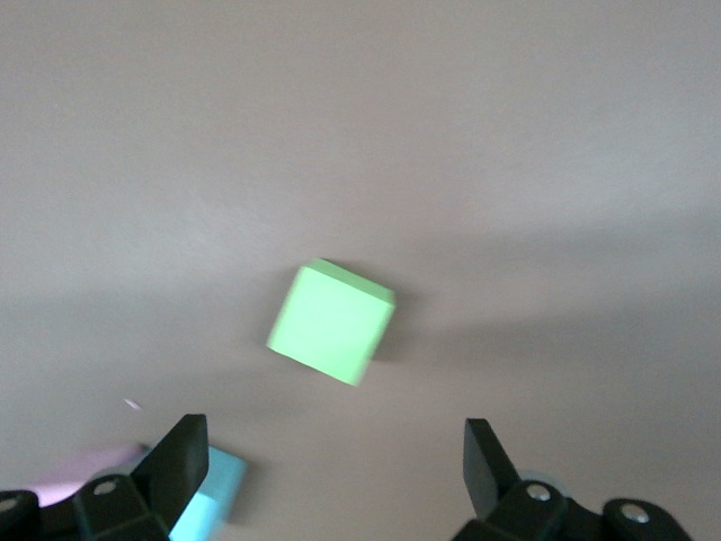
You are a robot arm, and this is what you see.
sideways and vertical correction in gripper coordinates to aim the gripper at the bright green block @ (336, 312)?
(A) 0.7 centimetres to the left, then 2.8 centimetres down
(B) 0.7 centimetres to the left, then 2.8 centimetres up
B
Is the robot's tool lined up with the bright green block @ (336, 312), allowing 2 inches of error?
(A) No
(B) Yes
B
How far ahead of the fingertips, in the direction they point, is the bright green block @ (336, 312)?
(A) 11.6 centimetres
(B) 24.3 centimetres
A
